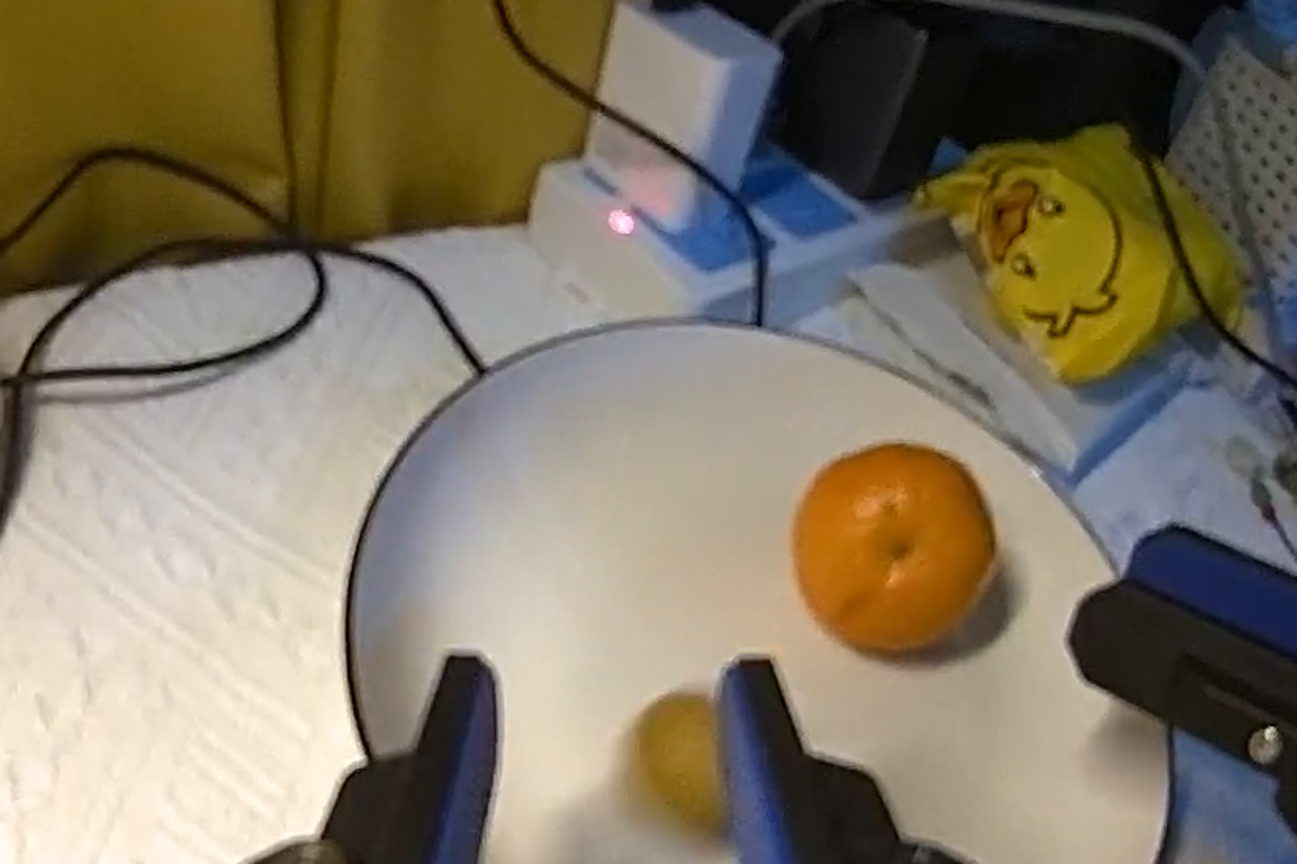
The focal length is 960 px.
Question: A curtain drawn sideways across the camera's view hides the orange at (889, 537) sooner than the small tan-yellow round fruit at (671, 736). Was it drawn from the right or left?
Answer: Right.

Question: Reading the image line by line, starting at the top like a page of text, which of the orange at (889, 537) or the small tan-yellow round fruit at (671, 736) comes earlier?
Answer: The orange.

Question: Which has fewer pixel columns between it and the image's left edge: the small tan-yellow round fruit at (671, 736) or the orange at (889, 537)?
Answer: The small tan-yellow round fruit.

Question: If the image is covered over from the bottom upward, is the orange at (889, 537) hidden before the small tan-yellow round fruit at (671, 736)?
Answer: No.

